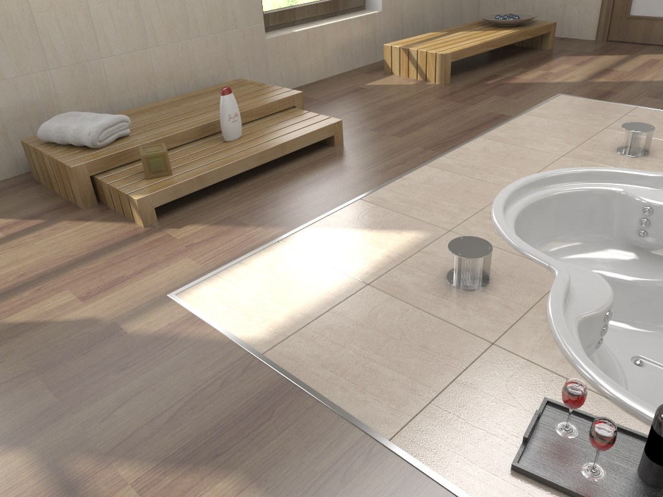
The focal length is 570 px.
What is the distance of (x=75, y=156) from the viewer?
2.74 m

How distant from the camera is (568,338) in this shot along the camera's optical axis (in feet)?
5.56

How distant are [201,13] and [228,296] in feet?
7.74

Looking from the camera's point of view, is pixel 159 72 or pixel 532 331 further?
pixel 159 72

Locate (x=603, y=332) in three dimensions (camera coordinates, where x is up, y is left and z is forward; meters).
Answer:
(-0.29, -0.93, 1.97)

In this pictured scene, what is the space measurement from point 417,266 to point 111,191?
1.46m

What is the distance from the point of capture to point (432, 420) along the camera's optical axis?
4.88ft

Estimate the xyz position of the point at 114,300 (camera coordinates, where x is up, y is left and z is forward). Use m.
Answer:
(-0.19, 0.77, 2.05)

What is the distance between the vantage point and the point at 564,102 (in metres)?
3.68

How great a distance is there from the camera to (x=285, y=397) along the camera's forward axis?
1.59 m

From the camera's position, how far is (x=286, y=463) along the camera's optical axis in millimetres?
1398

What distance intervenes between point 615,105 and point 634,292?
4.76 ft

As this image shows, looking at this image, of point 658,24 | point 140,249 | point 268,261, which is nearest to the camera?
point 268,261

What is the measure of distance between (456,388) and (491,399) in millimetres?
96

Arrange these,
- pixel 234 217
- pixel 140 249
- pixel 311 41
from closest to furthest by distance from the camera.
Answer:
pixel 140 249, pixel 234 217, pixel 311 41

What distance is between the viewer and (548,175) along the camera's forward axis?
270 centimetres

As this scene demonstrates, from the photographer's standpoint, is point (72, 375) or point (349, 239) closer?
point (72, 375)

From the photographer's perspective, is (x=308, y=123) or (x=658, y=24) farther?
(x=658, y=24)

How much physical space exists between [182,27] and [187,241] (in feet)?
5.98

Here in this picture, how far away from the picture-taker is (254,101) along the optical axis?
335cm

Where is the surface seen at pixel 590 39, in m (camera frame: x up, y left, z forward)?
(1.89, -2.33, 5.17)

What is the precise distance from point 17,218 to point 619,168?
2.85 m

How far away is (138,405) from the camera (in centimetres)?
160
